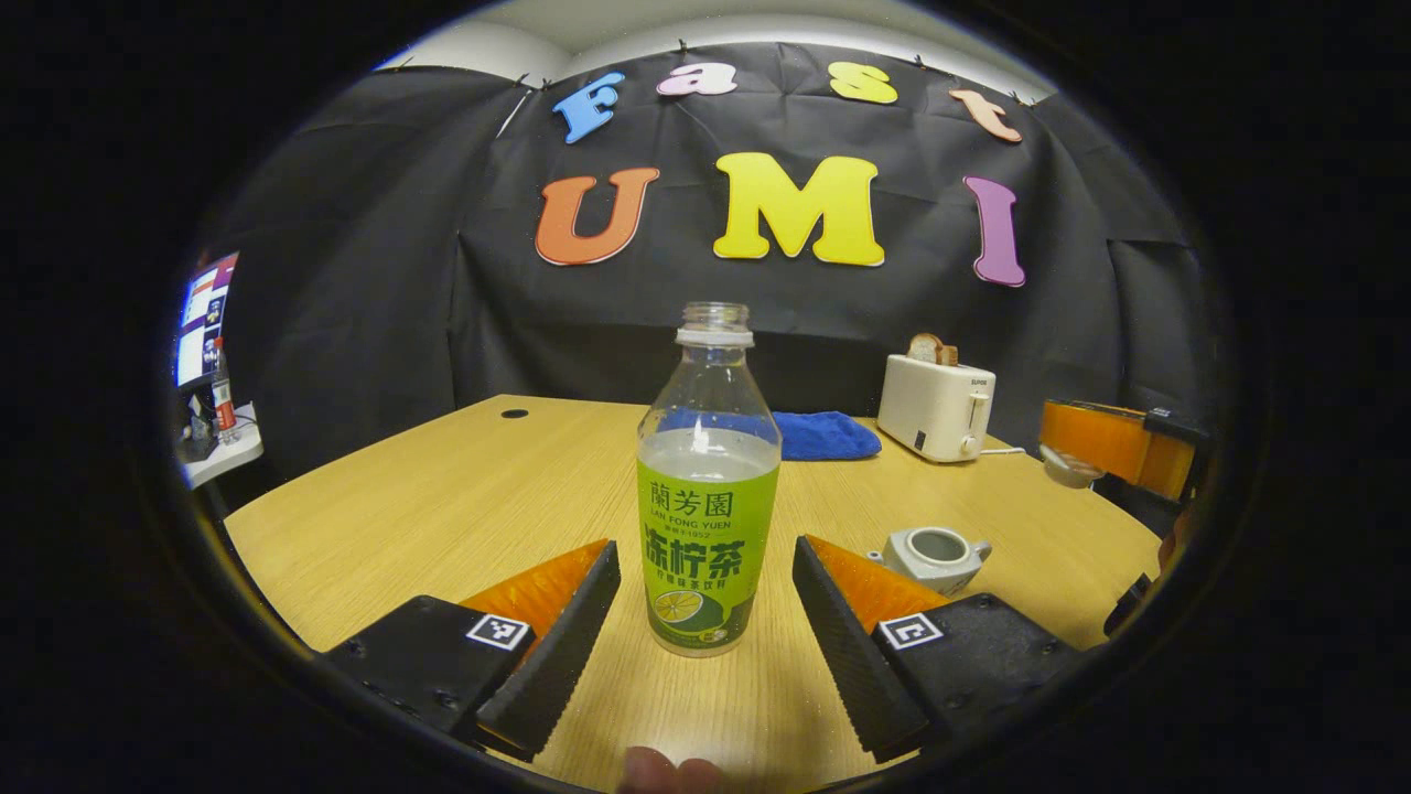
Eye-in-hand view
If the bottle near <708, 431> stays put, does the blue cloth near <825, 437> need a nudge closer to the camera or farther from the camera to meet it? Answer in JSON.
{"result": "closer"}

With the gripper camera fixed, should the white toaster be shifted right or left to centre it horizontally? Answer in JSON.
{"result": "left"}

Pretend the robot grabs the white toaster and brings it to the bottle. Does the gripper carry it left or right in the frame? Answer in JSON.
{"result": "left"}

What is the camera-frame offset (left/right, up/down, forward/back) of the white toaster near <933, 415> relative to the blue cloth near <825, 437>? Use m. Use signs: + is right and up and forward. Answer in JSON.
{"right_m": 0.146, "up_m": 0.035, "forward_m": -0.060}

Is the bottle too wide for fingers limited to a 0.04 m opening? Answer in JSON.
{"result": true}

